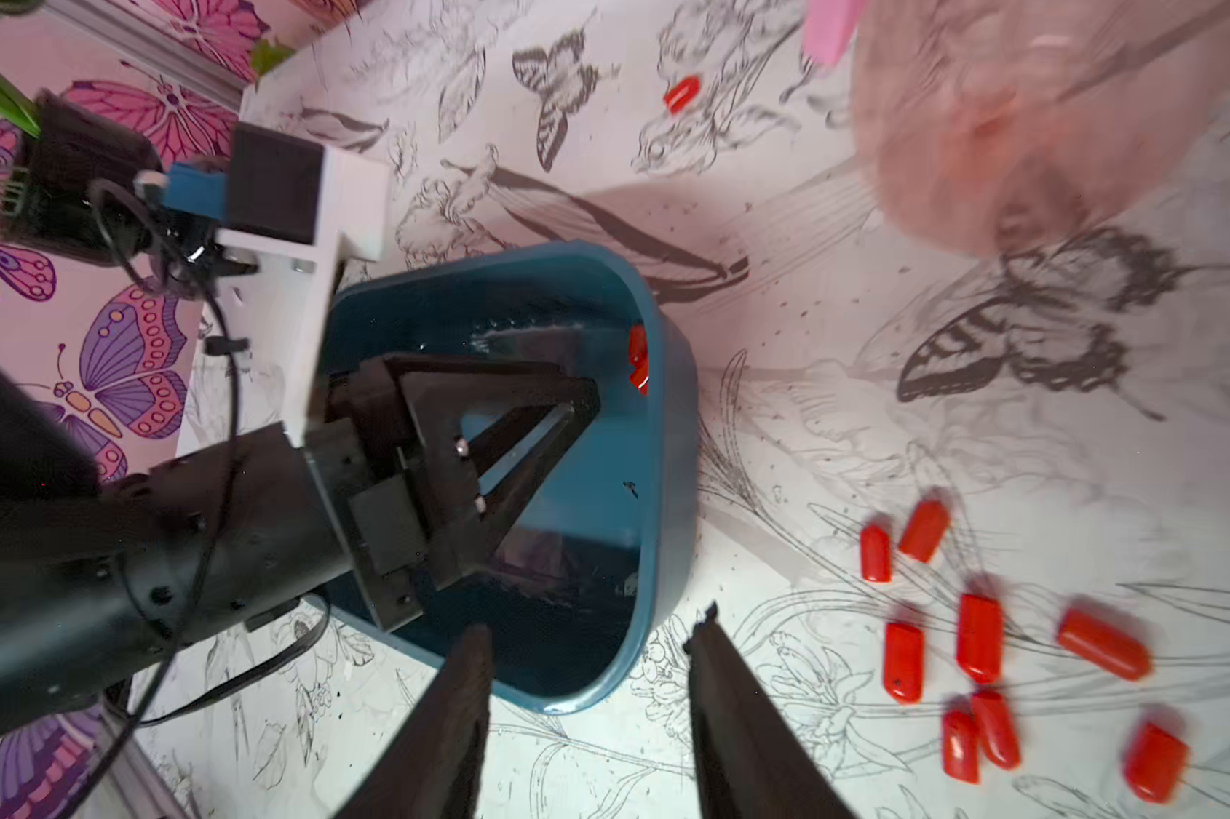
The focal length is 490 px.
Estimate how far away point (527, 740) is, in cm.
25.0
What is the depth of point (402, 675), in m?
0.307
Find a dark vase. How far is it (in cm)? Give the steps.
Location: (81, 150)
Opposite edges: (46, 251), (106, 119)
Span in the image = sqrt((106 - 46)^2 + (251 - 119)^2) = 145 px
True span: about 8.4 cm
Distance = focal length * true span / span in the image = 490 * 8.4 / 145 = 28.4 cm
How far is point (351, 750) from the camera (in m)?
0.324
